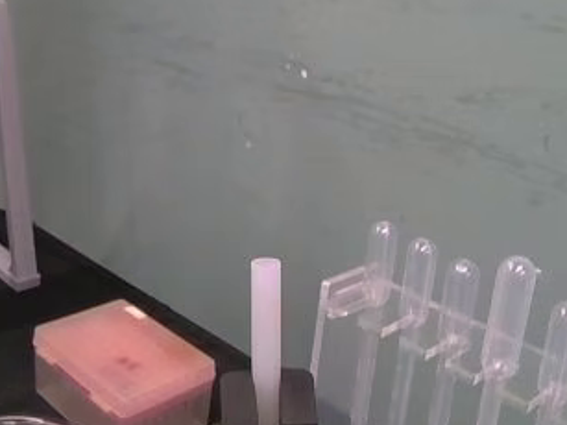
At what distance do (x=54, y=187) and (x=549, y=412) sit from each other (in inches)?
46.17

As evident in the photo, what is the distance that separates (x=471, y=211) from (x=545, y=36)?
19.3cm

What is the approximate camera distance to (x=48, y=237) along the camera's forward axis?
82.1cm

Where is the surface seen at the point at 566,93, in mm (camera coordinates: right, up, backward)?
(259, 111, -683)

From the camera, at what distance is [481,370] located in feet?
1.042

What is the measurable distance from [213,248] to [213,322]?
115 mm

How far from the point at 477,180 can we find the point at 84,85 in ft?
2.371

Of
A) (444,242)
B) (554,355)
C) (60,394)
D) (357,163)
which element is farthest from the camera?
(357,163)

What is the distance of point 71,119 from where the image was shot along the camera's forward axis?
4.120 ft

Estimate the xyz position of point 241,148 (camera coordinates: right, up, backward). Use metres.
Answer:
(-0.058, 0.087, -0.982)

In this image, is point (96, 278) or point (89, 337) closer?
point (89, 337)

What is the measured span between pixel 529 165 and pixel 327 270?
0.973ft

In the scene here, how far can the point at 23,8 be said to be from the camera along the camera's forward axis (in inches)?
51.16

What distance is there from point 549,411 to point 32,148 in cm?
123.3

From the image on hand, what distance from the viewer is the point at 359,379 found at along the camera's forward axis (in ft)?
1.252

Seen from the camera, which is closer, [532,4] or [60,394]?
[60,394]

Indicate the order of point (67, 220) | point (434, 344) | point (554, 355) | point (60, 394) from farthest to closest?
point (67, 220)
point (60, 394)
point (434, 344)
point (554, 355)

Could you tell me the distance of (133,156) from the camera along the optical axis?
115.1cm

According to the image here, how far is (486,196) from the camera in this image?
758 millimetres

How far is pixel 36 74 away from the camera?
1312 mm

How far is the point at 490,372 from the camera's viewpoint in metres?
0.316

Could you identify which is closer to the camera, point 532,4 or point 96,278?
point 532,4

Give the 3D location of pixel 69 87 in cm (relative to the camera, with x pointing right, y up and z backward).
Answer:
(-37.7, 21.9, -124.1)
